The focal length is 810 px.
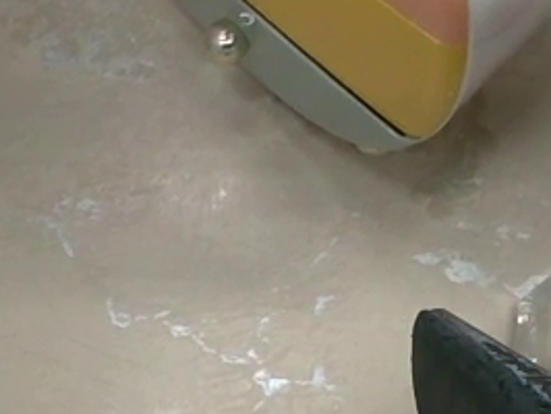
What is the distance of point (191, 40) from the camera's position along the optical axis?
47.1 cm

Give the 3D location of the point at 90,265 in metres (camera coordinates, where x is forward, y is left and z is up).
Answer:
(0.435, 0.101, -0.032)

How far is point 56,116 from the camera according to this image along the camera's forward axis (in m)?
0.46

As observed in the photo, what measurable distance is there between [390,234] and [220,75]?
0.13 m

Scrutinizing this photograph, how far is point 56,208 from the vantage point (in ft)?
1.46

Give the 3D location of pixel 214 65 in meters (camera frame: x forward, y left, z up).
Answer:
(0.466, 0.036, 0.082)

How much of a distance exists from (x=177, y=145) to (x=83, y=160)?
54 mm

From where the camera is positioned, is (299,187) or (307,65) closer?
(307,65)

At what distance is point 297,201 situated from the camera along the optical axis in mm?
441

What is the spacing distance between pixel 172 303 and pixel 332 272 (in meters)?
0.09

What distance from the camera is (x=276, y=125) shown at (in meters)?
0.45

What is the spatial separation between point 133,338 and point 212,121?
0.13 meters

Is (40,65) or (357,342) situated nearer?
(357,342)

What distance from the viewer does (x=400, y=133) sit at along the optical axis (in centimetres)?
35.3

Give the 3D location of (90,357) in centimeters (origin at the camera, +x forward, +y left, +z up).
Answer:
(42.0, 9.8, -7.9)

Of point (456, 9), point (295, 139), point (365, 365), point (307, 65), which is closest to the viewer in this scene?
point (456, 9)

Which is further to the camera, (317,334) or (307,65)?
(317,334)

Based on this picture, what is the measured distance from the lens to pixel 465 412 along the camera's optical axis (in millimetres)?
121

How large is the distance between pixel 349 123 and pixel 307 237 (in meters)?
0.07

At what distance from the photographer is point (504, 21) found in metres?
0.29

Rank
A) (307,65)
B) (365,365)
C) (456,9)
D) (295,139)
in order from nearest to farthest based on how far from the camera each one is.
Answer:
(456,9) < (307,65) < (365,365) < (295,139)

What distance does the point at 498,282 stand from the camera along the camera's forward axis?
425 millimetres
